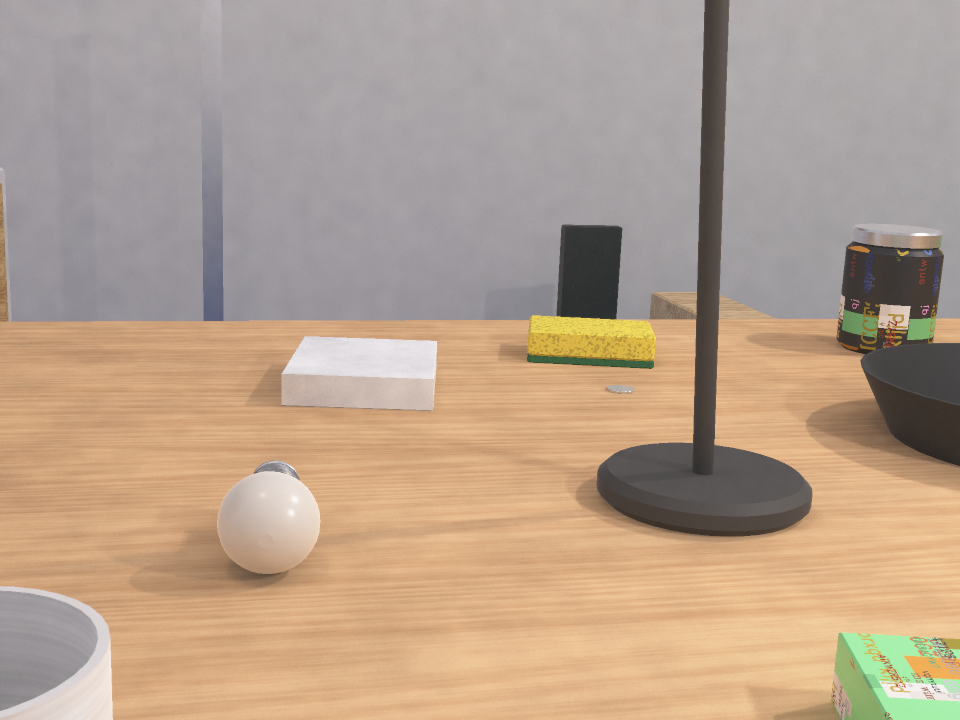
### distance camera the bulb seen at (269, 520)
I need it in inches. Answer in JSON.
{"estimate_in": 20.9}

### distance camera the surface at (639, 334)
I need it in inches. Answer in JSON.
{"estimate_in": 39.4}

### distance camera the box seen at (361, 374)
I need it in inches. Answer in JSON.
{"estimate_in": 33.1}

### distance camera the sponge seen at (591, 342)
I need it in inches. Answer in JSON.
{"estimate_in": 39.4}

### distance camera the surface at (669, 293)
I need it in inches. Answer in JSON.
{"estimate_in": 101.6}

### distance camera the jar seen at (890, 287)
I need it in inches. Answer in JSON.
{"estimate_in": 42.1}

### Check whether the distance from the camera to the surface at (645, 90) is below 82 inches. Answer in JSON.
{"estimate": false}

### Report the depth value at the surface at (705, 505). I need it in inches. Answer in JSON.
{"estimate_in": 24.5}

